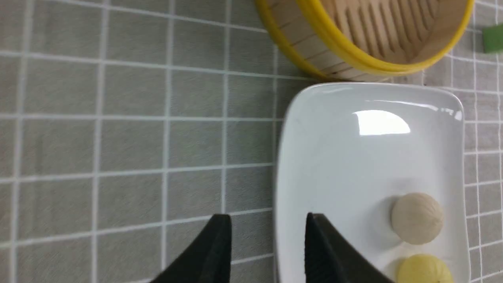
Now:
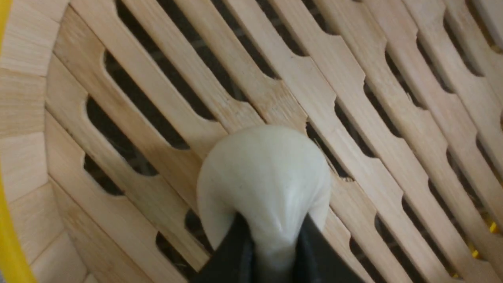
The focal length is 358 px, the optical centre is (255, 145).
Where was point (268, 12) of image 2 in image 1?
out of view
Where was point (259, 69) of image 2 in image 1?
out of view
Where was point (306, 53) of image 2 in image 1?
out of view
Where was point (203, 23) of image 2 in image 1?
out of view
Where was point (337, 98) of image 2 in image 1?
out of view
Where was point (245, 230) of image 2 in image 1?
on the gripper
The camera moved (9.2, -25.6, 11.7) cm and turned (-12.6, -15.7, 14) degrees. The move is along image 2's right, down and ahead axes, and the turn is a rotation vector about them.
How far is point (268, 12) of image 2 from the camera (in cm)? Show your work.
Same point in image 1: out of view, so can't triangulate
Depth by eye ≈ 13.3 cm
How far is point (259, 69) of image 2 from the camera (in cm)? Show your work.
Same point in image 1: out of view, so can't triangulate
Depth by eye ≈ 13.4 cm
